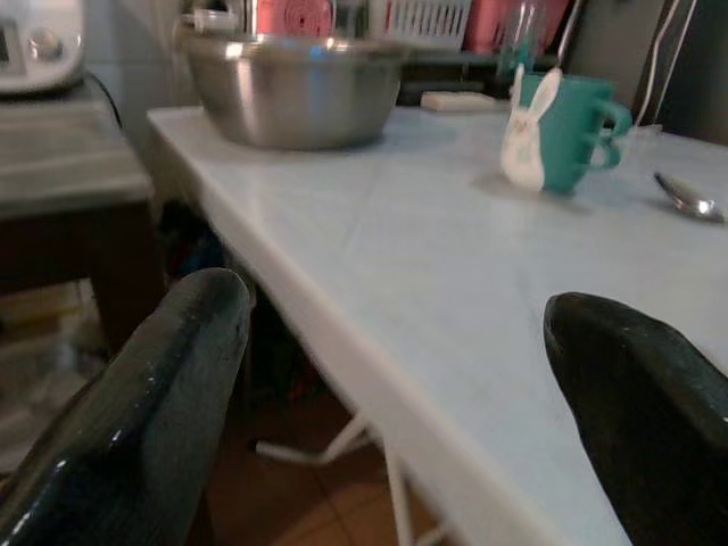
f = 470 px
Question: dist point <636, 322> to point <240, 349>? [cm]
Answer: 7.4 centimeters

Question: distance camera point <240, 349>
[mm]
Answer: 95 millimeters

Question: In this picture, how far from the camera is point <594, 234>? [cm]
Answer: 32.9 centimeters

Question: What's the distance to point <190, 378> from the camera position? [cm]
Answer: 6.7 centimeters

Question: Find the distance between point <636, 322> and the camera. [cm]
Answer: 7.7 centimeters

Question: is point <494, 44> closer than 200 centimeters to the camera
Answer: yes

